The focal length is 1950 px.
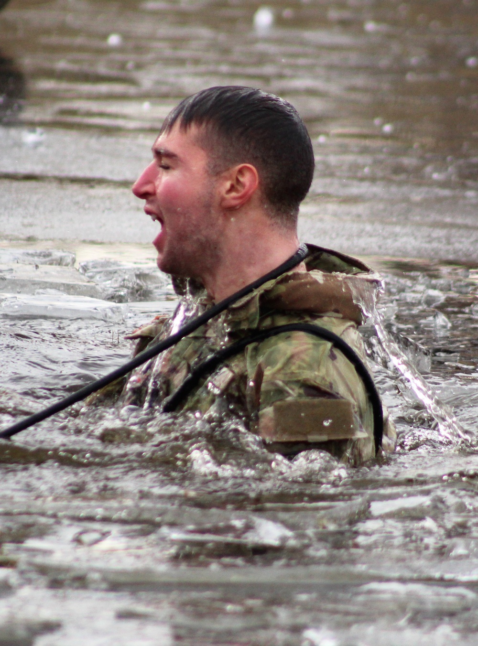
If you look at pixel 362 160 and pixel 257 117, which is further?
pixel 362 160

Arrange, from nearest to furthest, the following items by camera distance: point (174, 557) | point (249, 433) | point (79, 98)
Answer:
point (174, 557) → point (249, 433) → point (79, 98)

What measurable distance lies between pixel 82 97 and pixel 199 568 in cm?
1995

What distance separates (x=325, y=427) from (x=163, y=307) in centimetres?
564

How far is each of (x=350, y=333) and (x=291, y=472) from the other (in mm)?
512

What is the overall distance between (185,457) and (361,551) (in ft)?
3.97

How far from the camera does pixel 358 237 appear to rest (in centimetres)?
1469

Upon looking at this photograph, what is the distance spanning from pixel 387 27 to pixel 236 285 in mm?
33720

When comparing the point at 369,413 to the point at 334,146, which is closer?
the point at 369,413

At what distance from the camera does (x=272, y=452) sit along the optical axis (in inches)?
217

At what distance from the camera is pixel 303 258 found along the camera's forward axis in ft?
20.0

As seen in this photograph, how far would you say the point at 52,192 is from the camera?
16.5 meters

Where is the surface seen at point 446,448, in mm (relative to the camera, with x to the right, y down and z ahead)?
(741, 450, 6977)

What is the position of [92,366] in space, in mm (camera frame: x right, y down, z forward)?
(-663, 196, 8875)

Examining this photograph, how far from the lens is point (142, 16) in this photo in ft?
127

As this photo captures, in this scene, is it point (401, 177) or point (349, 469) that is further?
point (401, 177)

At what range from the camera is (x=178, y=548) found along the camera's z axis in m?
4.80

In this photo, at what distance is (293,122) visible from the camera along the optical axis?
609cm

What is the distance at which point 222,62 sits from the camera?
28.2m

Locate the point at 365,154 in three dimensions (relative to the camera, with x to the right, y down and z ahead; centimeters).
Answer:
(132, -175, 2034)

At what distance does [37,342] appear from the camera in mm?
9328

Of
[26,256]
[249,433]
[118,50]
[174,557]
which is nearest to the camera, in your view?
[174,557]

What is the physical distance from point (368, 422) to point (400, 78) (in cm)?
2321
